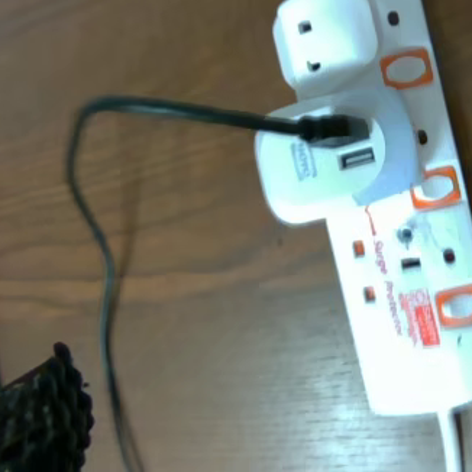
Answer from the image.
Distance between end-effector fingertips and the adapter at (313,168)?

11.0 cm

